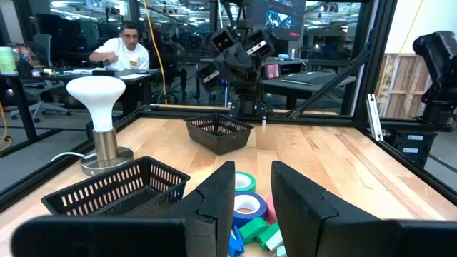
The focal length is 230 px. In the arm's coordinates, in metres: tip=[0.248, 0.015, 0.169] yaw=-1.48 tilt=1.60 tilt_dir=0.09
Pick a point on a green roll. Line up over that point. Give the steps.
Green roll: at (245, 181)
Spot straight below the gripper: below the image
Offset right in the image ≈ 0.024 m
Offset up in the image ≈ 0.251 m
Image right, in the arm's axes = (cos(yaw), sin(yaw)) = (cos(-1.48), sin(-1.48)) = (0.091, -0.996)
Image up, in the arm's axes = (-sin(yaw), cos(yaw)) = (0.996, 0.091)
Move = offset right · image right + offset up · image up = 0.024 · (0.091, -0.996) + 0.251 · (0.996, 0.091) = (0.252, -0.001) m
New position = tip + move = (0.248, 0.015) + (0.252, -0.001) = (0.500, 0.014) m
Length of the move = √(0.252² + (-0.001)²) = 0.252 m
Lined up already (within 0.02 m)? 0.252 ≥ 0.02, so no
